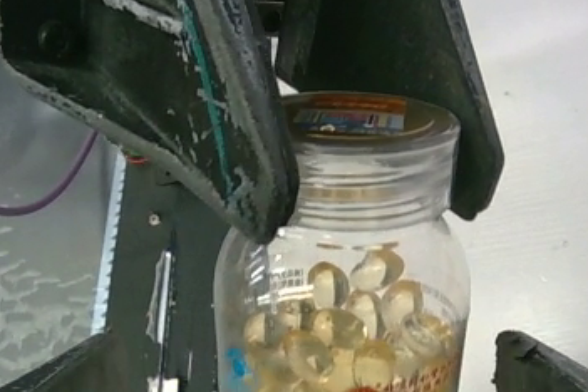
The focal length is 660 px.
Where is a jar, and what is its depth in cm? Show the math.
Position in the image: (339, 317)
Opposite edges: (216, 340), (463, 340)
Size in the image = 463 - 216 = 247 px
Physical size ≈ 4.7 cm
Distance = focal length × physical size / size in the image = 660 × 4.7 / 247 = 12.6 cm
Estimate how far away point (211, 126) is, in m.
0.106
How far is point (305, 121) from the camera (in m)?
0.110
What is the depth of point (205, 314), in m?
0.447
